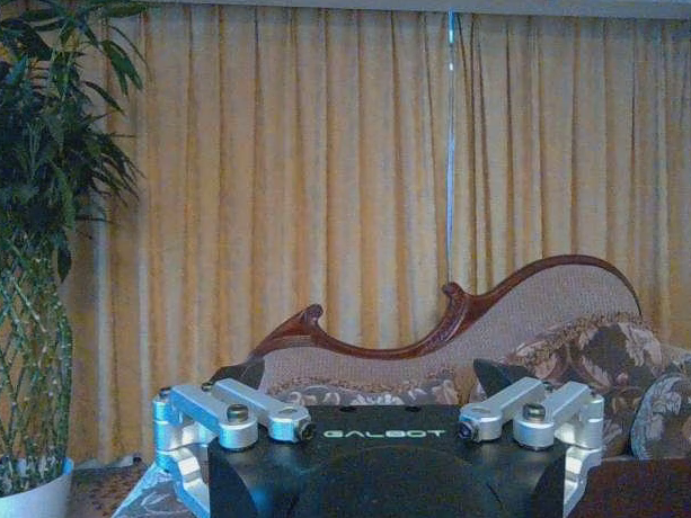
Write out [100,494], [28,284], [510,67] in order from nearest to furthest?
[28,284] → [100,494] → [510,67]

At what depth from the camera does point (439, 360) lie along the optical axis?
1715mm

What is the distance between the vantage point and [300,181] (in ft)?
7.339

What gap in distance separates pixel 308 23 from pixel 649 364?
212.2 cm

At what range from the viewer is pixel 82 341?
2142 mm

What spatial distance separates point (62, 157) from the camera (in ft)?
4.922

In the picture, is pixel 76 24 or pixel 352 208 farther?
pixel 352 208

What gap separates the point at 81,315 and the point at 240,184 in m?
1.003

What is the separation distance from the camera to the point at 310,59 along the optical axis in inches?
88.43

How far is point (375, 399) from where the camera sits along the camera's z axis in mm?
1502

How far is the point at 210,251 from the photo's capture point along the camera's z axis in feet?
7.275

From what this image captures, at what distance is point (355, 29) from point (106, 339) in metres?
1.981

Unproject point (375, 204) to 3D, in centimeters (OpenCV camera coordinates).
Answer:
(15.6, -27.8, 227.1)

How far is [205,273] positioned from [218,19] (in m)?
1.265

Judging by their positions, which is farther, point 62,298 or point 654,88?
point 654,88

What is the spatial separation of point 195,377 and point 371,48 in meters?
1.890

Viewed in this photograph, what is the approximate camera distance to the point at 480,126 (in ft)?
7.649

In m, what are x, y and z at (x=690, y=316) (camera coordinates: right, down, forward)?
(1.905, 0.321, 2.413)

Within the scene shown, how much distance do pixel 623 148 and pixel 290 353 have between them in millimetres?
2101

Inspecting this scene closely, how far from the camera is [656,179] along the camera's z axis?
7.894ft

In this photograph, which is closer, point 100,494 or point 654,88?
point 100,494

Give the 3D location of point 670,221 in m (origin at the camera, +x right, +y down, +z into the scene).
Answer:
(1.766, -0.205, 2.385)

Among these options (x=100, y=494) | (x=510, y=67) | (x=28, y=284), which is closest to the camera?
(x=28, y=284)
